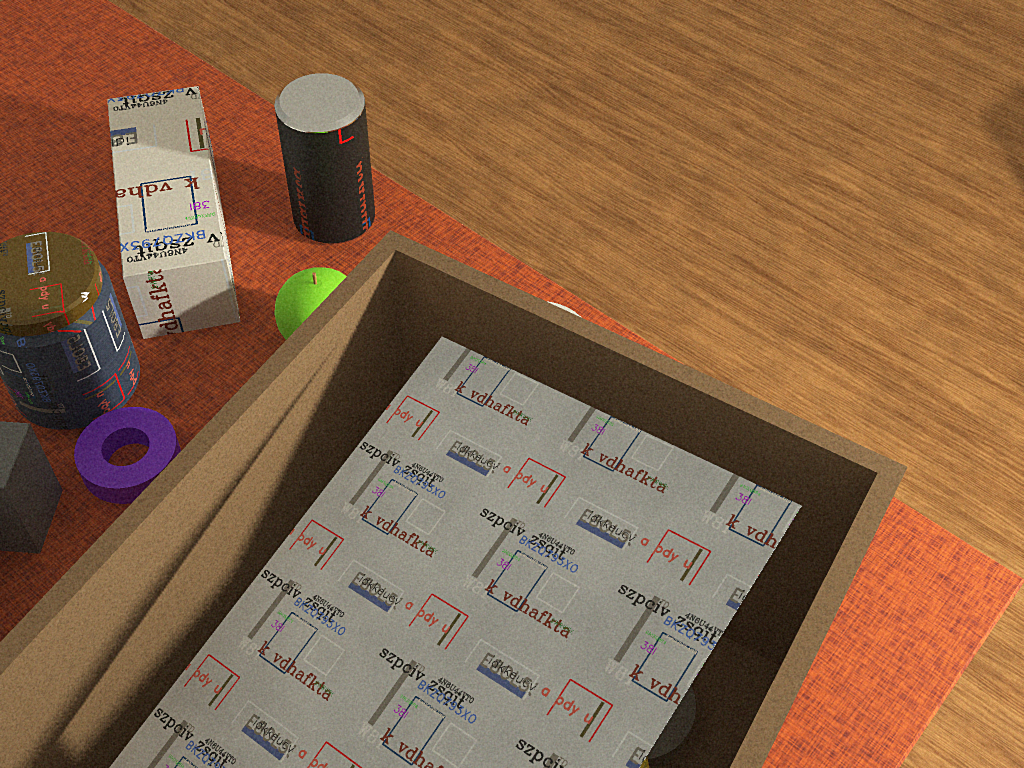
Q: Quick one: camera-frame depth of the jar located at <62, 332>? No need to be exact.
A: Approximately 79 cm
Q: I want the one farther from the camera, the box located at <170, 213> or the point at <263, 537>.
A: The box located at <170, 213>
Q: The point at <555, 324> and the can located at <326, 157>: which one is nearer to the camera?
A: The point at <555, 324>
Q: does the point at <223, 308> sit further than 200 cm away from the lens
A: Nope
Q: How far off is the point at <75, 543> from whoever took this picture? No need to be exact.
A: Approximately 80 cm
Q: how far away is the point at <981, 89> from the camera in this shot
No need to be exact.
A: Approximately 232 cm
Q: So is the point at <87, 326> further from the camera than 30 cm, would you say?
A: Yep
